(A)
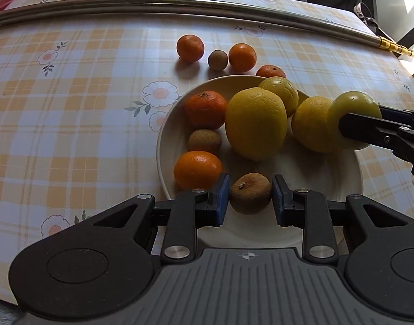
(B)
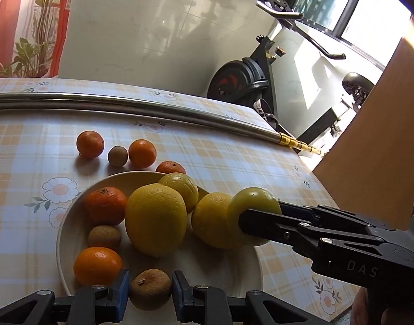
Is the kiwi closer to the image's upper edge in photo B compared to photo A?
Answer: no
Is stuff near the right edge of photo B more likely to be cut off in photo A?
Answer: yes
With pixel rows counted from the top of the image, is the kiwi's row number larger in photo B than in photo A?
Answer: yes
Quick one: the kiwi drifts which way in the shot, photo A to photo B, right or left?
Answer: left
